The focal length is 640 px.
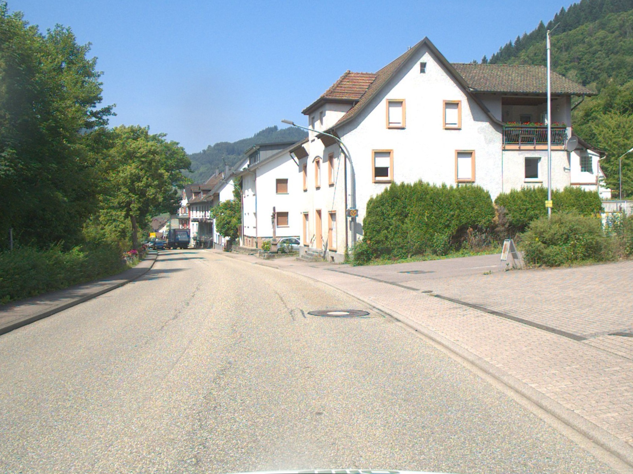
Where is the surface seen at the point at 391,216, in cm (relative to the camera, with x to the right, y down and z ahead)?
(361, -95, 3088)

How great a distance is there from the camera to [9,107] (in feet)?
70.9

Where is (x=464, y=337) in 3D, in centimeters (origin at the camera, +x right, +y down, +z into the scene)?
(216, 141, 934)

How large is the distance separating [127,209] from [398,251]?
2948 cm

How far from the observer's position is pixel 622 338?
312 inches

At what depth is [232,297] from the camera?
53.4 ft

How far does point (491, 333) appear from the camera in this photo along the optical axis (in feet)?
30.8

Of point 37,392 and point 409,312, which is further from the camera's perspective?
point 409,312

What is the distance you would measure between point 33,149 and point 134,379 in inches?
670

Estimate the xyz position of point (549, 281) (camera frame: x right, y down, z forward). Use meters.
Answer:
(5.64, 1.02, 15.49)

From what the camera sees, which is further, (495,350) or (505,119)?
(505,119)

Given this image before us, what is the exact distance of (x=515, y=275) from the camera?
58.3 ft

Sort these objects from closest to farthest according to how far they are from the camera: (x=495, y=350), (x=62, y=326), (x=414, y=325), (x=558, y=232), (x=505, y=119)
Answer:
(x=495, y=350) < (x=414, y=325) < (x=62, y=326) < (x=558, y=232) < (x=505, y=119)

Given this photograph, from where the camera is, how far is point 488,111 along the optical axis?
36831 mm

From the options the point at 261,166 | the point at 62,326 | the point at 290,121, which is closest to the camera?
the point at 62,326

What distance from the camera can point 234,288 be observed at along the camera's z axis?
19.1 m

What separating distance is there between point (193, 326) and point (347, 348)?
3269 mm

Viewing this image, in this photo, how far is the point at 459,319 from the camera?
1111 centimetres

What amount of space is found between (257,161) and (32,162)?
41.6 metres

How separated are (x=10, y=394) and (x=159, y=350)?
232 cm

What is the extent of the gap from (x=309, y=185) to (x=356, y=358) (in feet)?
116

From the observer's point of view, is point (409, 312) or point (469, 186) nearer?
point (409, 312)

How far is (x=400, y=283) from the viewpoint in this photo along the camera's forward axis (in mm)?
18529
